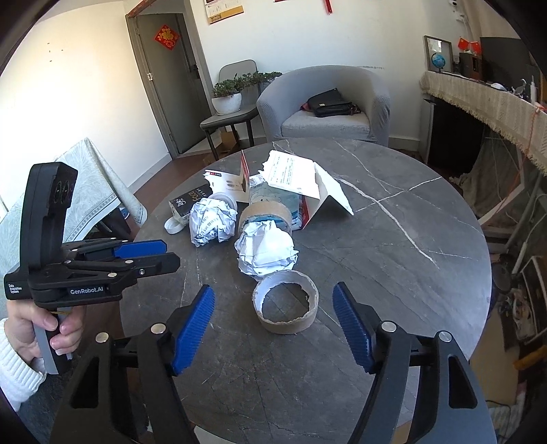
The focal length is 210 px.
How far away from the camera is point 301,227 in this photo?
0.715 ft

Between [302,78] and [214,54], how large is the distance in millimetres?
828

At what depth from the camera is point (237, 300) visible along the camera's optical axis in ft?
0.563

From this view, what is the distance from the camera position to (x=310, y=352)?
0.421 ft

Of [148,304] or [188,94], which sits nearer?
[148,304]

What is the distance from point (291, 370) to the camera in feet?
0.397

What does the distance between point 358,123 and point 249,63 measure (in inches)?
40.10

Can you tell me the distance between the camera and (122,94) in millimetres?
1357

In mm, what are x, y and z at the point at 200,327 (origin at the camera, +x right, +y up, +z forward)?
(-35, -46, 88)

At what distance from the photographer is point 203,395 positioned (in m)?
0.113

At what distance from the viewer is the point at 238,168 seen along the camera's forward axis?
1.181 feet

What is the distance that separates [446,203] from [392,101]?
146.8cm

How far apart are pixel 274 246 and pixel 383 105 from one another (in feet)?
3.131

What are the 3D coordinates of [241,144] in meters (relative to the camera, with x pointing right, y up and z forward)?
(-0.288, 0.794, 1.809)

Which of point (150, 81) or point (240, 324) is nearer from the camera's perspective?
point (240, 324)

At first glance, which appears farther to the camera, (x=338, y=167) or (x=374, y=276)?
(x=338, y=167)

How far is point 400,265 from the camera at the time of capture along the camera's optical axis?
0.161 metres

